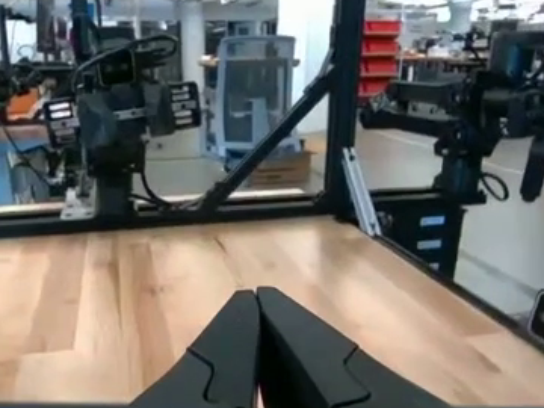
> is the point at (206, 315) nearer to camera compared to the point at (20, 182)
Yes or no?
yes
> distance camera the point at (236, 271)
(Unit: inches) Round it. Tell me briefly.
The depth is 24 inches.
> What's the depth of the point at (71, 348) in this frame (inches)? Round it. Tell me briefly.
Roughly 17 inches.
